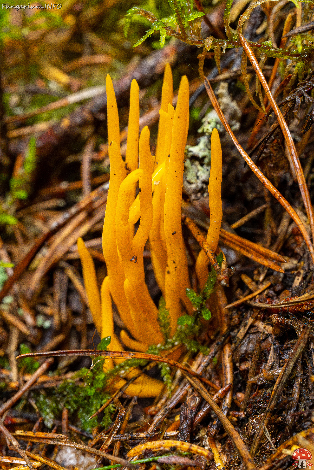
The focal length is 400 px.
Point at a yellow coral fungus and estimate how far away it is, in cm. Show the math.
Position in the image: (212, 207)
Endpoints: (201, 287), (216, 129)
Size in pixels = sqrt((216 - 201)^2 + (287 - 129)^2) = 159 px
Actual size: about 3.3 cm
Depth = focal length * actual size / size in pixels = 400 * 3.3 / 159 = 8.3 cm
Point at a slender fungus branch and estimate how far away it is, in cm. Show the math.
Position in the image: (175, 203)
Endpoints: (171, 331), (184, 75)
Size in pixels = sqrt((184 - 171)^2 + (331 - 75)^2) = 256 px
Actual size: about 5.3 cm
Depth = focal length * actual size / size in pixels = 400 * 5.3 / 256 = 8.3 cm
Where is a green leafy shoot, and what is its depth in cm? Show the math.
Position in the image: (164, 319)
Endpoints: (161, 296), (166, 339)
Size in pixels = sqrt((166 - 161)^2 + (339 - 296)^2) = 43 px
Actual size: about 1.0 cm
Depth = focal length * actual size / size in pixels = 400 * 1.0 / 43 = 9.3 cm
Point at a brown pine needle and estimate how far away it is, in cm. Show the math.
Position in the image: (119, 356)
Endpoints: (18, 356), (218, 387)
Size in pixels = sqrt((218 - 18)^2 + (387 - 356)^2) = 202 px
Actual size: about 4.5 cm
Depth = focal length * actual size / size in pixels = 400 * 4.5 / 202 = 8.9 cm
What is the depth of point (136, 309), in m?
0.092
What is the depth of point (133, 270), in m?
0.086
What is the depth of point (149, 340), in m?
0.101
